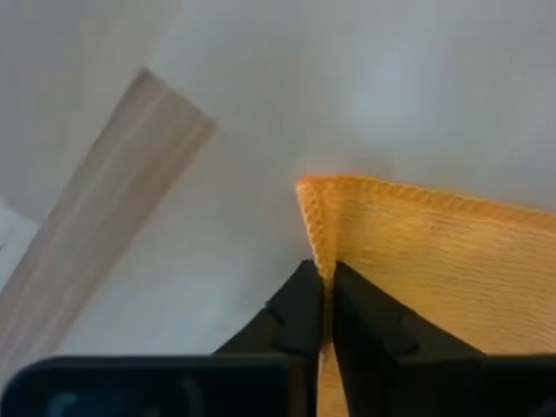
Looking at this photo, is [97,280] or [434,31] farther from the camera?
[97,280]

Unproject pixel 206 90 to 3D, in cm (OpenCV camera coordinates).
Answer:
(-1.6, -2.7, 8.7)

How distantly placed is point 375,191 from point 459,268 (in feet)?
0.104

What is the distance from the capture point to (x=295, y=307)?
7.5cm

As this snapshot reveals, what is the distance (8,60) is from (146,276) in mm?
59

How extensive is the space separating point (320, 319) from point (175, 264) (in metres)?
0.045

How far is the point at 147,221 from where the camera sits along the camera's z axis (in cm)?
9.8

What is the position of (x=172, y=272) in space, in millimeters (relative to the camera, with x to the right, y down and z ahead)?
(-29, 18, 103)

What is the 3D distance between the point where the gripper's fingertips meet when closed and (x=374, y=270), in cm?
1.6

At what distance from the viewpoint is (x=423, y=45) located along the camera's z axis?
0.084m

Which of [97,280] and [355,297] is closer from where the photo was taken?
[355,297]

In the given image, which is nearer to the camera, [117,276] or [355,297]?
[355,297]

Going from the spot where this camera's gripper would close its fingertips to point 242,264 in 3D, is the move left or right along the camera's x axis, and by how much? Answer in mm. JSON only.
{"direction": "left", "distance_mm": 23}

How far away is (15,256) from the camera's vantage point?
0.101 metres

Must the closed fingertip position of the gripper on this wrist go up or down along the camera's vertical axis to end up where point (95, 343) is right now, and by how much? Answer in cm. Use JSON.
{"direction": "down", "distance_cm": 1.9}

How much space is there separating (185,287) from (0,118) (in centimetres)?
6.0

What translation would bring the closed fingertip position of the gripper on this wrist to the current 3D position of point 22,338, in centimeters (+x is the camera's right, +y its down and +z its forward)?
(-8.8, 1.8, 0.1)

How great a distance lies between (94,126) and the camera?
89mm

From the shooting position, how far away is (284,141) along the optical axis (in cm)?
9.1

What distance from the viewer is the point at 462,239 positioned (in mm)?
97

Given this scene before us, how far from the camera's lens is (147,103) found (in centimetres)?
8.8

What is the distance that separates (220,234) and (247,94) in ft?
0.119

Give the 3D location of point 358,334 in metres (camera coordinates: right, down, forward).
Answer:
(0.016, 0.024, 0.072)

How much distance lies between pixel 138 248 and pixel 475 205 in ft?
0.291

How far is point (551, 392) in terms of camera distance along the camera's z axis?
3.4cm
